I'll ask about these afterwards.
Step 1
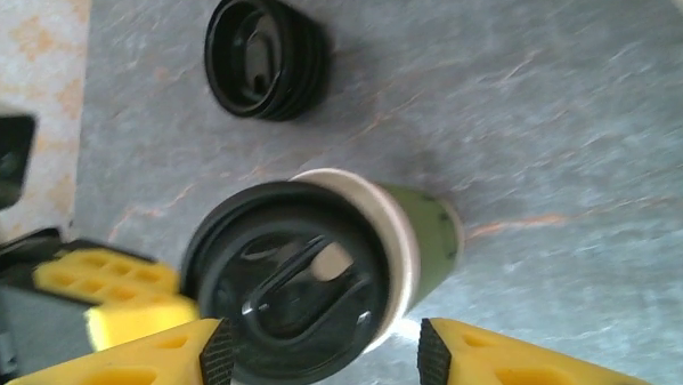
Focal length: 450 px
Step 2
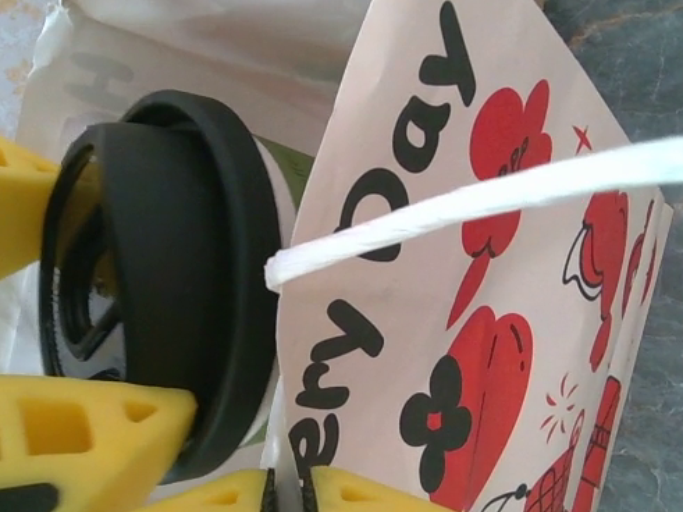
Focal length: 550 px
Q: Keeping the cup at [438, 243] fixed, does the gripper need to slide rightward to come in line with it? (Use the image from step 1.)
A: yes
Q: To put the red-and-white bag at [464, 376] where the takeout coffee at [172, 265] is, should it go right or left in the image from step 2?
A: left
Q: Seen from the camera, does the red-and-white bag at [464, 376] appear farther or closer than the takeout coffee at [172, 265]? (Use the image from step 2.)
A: farther
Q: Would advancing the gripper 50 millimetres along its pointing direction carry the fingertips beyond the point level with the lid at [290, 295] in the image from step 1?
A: no
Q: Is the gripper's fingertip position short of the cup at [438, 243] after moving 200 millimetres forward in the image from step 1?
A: no
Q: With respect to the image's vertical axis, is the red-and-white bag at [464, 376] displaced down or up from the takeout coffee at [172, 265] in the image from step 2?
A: down
